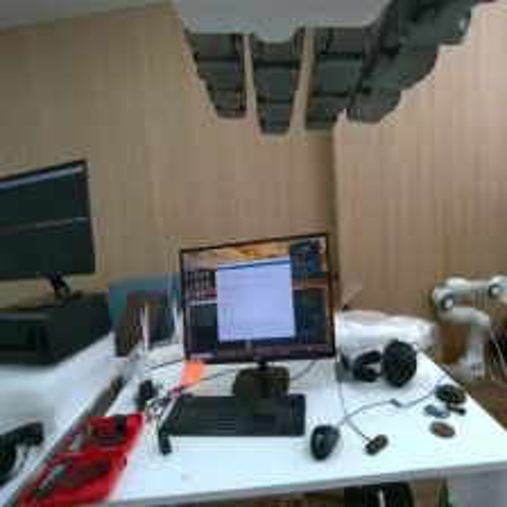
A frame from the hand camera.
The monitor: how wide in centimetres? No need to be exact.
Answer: About 52 cm.
